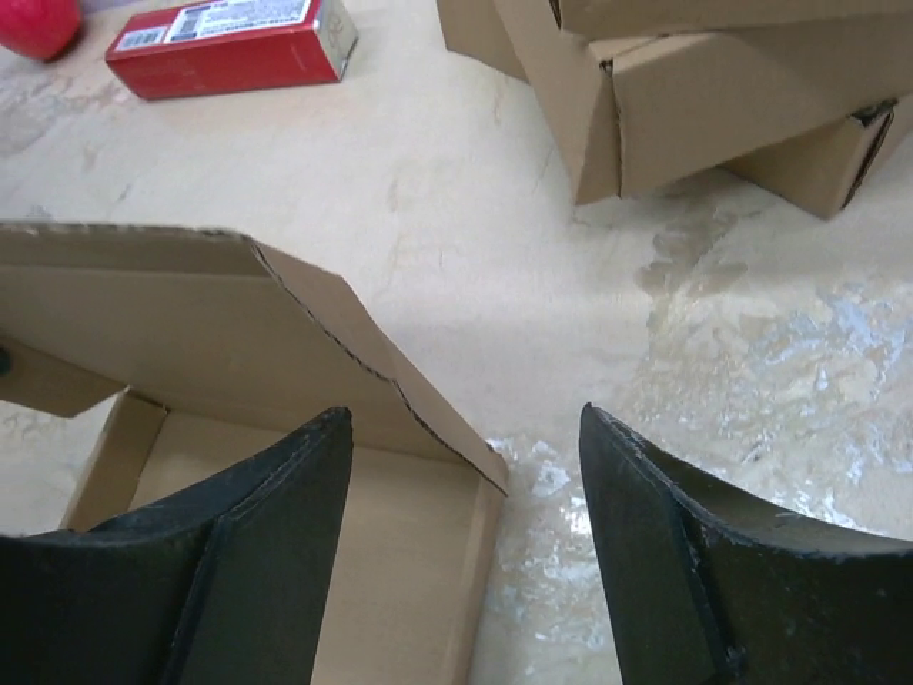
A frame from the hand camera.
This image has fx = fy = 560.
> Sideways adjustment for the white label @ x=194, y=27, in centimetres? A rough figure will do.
19 cm left to line up with the white label @ x=194, y=27.
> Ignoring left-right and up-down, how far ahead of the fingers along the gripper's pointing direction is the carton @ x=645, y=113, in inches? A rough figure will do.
Around 3 in to go.
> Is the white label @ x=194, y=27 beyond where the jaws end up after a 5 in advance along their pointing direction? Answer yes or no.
yes
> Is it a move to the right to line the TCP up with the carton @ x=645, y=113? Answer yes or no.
yes
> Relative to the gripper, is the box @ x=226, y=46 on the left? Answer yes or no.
yes
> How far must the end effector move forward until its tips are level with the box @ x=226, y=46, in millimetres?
Something like 318 mm.
